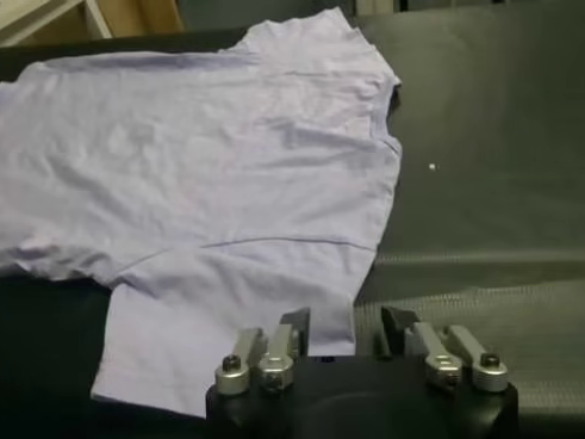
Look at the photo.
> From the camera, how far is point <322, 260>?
The depth is 28.3 cm.
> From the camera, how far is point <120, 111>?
The depth is 51.0 cm.
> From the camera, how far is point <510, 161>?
The depth is 32.6 cm.
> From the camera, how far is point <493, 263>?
The depth is 26.2 cm.
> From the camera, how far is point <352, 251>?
The depth is 28.6 cm.
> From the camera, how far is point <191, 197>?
The depth is 36.7 cm.
